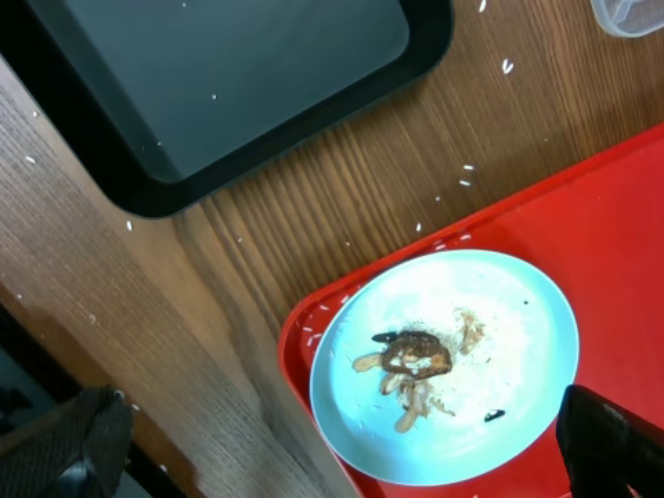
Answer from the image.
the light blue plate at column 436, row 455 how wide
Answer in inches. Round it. Probably around 7 in.
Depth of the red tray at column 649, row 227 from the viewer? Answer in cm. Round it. 30 cm from the camera.
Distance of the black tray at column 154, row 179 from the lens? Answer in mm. Depth: 252 mm.
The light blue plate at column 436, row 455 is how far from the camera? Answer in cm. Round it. The depth is 34 cm.
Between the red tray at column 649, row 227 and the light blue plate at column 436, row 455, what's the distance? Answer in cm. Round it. Looks like 22 cm.
